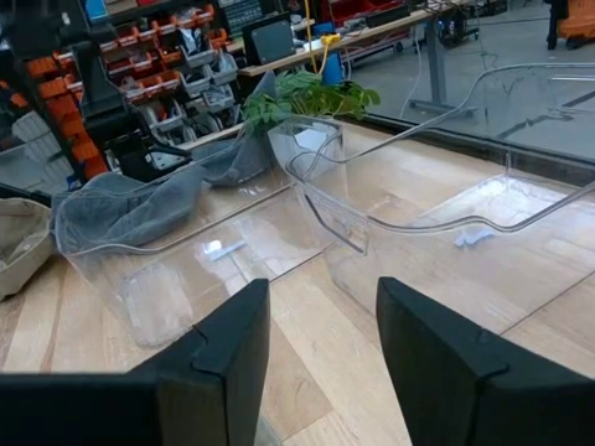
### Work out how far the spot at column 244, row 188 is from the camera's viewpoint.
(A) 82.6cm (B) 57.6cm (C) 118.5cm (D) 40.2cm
(B)

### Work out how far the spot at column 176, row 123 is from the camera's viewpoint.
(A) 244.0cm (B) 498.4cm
(A)

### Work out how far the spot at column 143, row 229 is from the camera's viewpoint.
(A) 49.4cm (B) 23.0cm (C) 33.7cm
(A)

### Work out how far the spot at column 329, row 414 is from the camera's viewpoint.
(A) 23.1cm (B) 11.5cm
(A)

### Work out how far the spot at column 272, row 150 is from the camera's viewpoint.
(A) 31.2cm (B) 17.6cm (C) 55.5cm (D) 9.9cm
(C)

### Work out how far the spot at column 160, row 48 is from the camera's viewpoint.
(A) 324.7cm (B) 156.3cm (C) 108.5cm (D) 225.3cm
(D)

